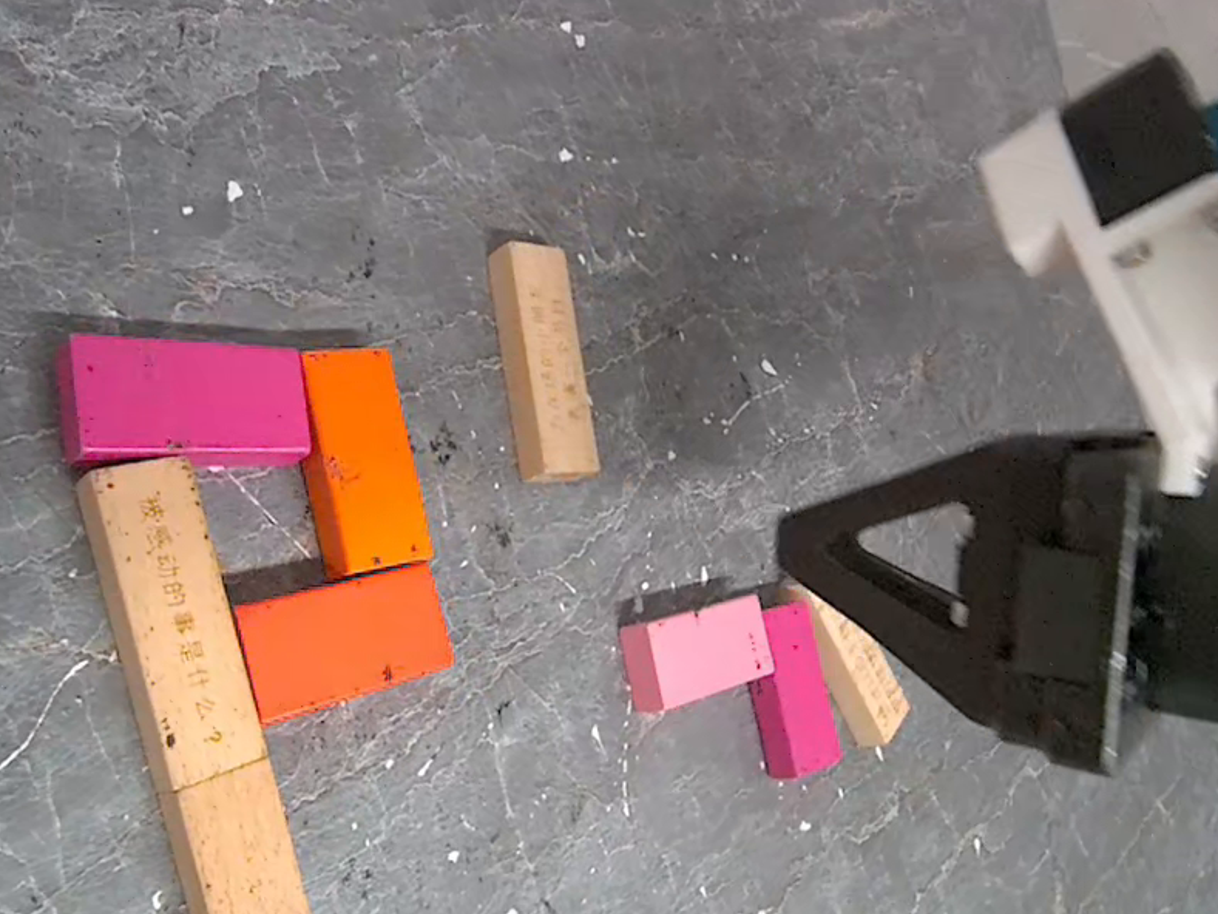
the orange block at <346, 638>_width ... 1.2 in.
